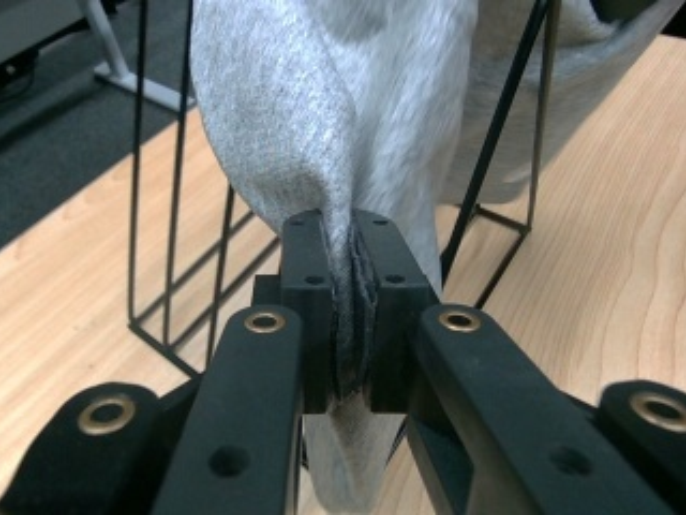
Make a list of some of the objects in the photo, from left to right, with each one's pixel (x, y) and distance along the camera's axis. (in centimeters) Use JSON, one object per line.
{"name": "gray metal desk leg", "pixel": [114, 69], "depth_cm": 163.0}
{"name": "black wire basket", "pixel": [174, 303], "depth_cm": 28.6}

